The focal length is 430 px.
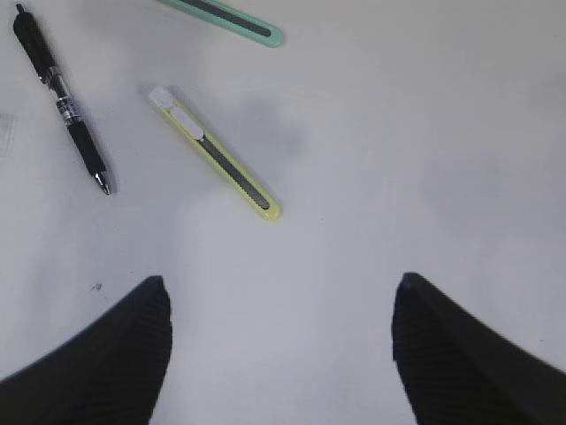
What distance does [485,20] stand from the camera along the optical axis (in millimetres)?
365

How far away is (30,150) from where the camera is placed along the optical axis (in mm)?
307

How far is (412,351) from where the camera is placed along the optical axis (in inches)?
4.15

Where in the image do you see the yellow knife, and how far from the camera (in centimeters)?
(217, 153), 31.7 centimeters

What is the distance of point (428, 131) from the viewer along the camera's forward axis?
351 mm

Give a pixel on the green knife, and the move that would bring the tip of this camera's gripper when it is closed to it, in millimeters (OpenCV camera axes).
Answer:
[230, 20], offset (-40, -156, 206)

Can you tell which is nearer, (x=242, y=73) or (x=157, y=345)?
(x=157, y=345)

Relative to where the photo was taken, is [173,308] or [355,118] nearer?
[173,308]

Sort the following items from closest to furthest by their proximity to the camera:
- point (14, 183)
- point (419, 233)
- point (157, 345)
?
point (157, 345), point (14, 183), point (419, 233)

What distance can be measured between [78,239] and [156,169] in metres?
0.072

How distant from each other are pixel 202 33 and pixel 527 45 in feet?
0.884

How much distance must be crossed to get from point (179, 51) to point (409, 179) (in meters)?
0.202

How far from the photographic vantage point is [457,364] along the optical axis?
0.270 ft

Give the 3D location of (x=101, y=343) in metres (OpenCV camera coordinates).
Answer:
(-0.035, 0.028, 0.082)

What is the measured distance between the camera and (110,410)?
8.0 cm

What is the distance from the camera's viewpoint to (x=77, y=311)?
0.304 metres

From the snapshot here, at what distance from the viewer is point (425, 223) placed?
345 millimetres

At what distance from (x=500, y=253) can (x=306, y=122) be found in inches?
7.42

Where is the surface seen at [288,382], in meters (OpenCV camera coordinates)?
(0.003, 0.137, 0.322)
